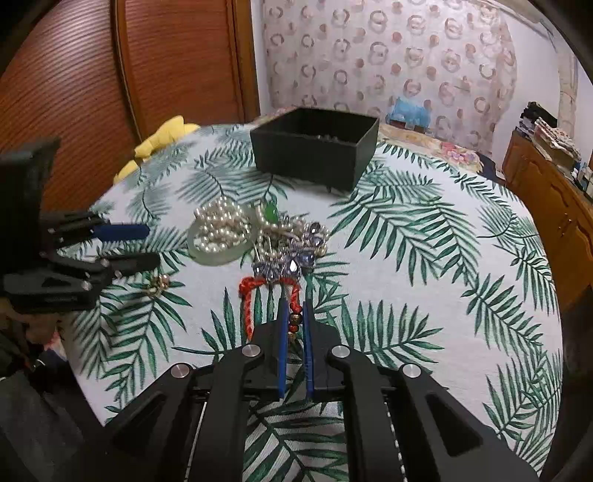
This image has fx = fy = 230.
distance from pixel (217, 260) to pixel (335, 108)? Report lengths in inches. 85.9 in
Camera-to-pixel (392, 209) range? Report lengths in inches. 8.6 in
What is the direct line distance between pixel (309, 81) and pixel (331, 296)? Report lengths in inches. 89.4 in
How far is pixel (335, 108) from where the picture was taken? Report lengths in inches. 72.3 in
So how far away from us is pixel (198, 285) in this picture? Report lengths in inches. 6.7 in
